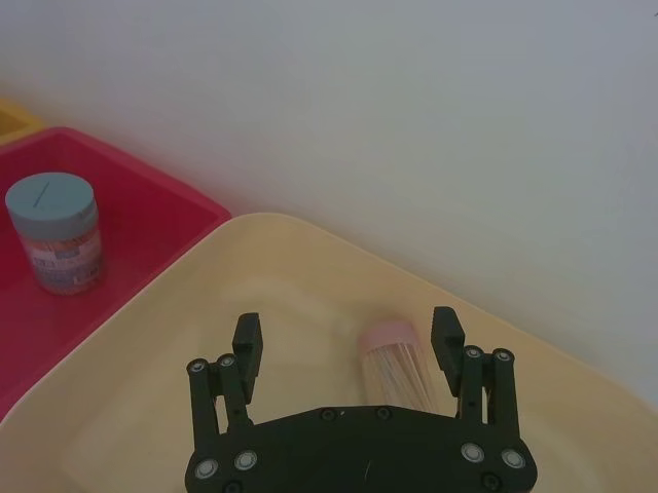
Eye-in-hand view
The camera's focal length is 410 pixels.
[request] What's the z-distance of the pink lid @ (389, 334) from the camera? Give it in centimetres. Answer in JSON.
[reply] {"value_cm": 32.4}
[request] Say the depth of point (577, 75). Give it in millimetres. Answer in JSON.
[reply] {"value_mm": 210}
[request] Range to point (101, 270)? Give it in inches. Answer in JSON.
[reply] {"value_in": 12.0}
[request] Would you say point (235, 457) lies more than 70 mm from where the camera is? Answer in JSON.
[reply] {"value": true}
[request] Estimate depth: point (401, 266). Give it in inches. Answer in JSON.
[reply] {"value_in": 12.9}
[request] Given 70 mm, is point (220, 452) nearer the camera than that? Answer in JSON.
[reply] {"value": false}
